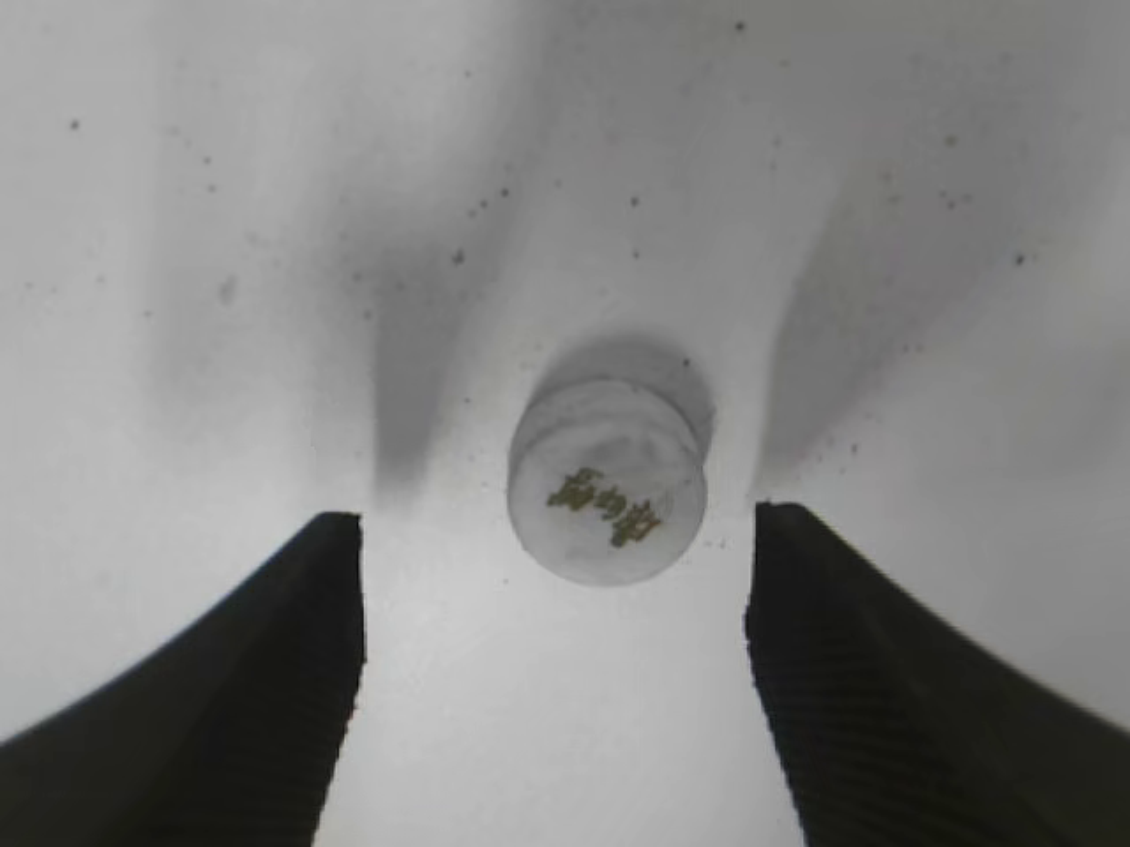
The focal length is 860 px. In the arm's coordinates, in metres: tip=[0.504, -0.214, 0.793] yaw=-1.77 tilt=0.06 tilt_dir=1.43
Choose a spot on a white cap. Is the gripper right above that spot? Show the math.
White cap: pixel (610, 479)
Going straight down, the gripper lands at: (562, 540)
Offset right in the picture ≈ 0.007 m
Offset up in the picture ≈ 0.011 m
Picture right, in the arm's axes = (cos(yaw), sin(yaw)) = (cos(-1.77), sin(-1.77)) = (-0.198, -0.980)
Picture up, in the arm's axes = (-sin(yaw), cos(yaw)) = (0.980, -0.198)
Move = offset right × picture right + offset up × picture up = 0.007 × (-0.198, -0.980) + 0.011 × (0.980, -0.198) = (0.009, -0.009) m
New position = tip + move = (0.504, -0.214) + (0.009, -0.009) = (0.513, -0.223) m
Distance to move = √(0.009² + (-0.009)²) = 0.013 m
Lined up (within 0.02 m)? 0.013 < 0.02, so yes
